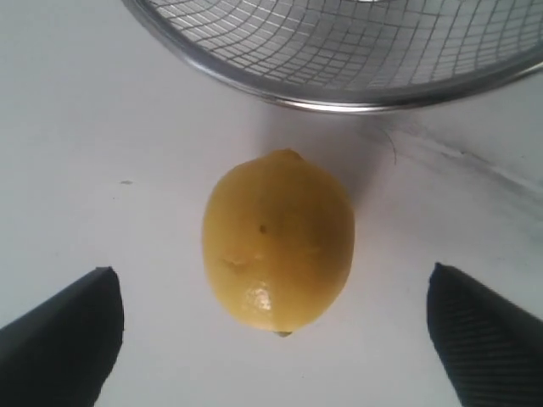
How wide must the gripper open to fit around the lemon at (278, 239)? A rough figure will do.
6 cm

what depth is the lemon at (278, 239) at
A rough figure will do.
13 cm

